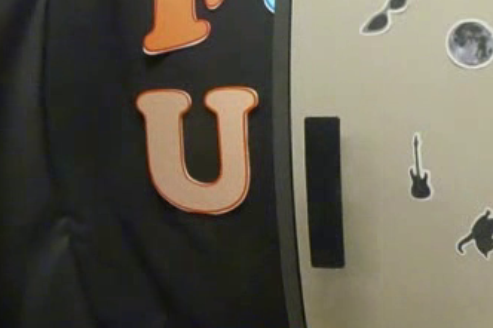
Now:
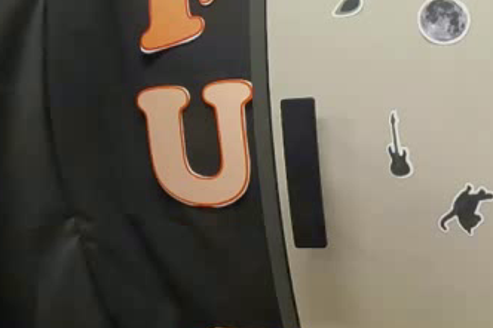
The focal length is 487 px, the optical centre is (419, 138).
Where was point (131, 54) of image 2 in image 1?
[133, 54]
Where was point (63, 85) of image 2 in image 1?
[59, 69]
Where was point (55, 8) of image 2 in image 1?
[57, 3]
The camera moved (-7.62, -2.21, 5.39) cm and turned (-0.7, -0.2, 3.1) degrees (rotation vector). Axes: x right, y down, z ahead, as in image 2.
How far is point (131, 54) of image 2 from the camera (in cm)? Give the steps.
Same point in image 1: (133, 54)
Lens distortion: too large to triangulate
Estimated depth ≈ 107.6 cm
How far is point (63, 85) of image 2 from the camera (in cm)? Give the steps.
Same point in image 1: (59, 69)
Lens distortion: too large to triangulate
Estimated depth ≈ 108.9 cm
